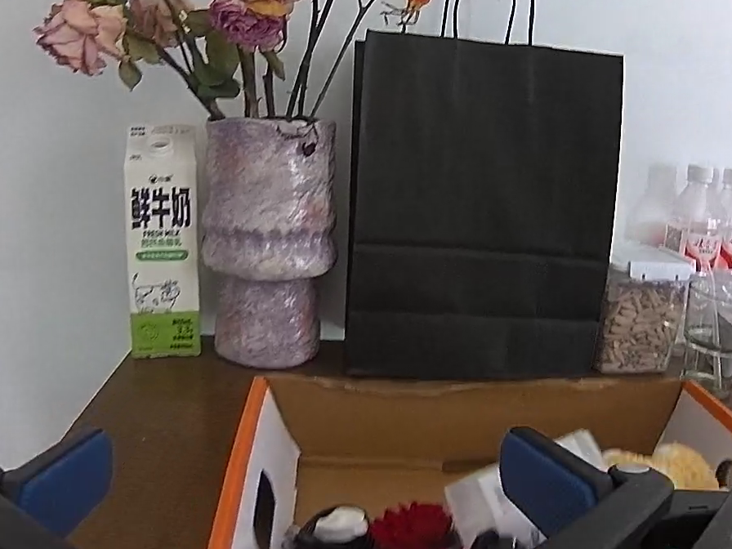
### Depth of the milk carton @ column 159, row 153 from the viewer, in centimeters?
It's about 57.3 centimeters away.

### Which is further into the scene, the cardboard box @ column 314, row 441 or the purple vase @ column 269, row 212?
The purple vase is further.

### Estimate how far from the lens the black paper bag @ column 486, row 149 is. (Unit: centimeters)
The camera is 54.2 centimeters from the black paper bag @ column 486, row 149.

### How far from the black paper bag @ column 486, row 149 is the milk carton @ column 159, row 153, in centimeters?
About 31.1 centimeters, straight-line.

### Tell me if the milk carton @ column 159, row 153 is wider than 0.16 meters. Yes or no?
No

